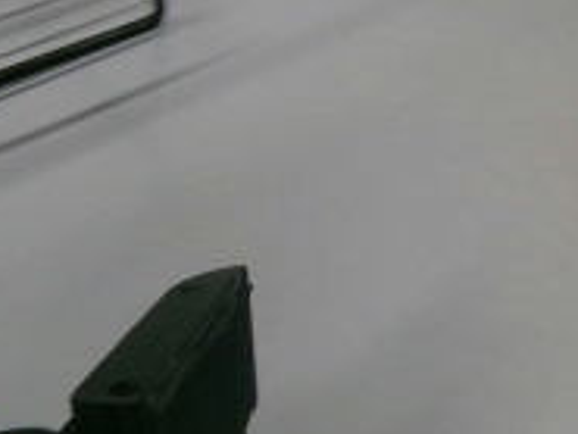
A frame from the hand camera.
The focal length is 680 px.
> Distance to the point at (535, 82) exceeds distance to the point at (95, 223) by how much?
3.3cm
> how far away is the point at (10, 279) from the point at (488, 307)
12.7cm
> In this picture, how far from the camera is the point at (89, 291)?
18.7cm
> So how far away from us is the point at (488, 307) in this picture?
17.8cm
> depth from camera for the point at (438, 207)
20.0cm
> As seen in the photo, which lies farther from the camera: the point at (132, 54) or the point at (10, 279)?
the point at (132, 54)
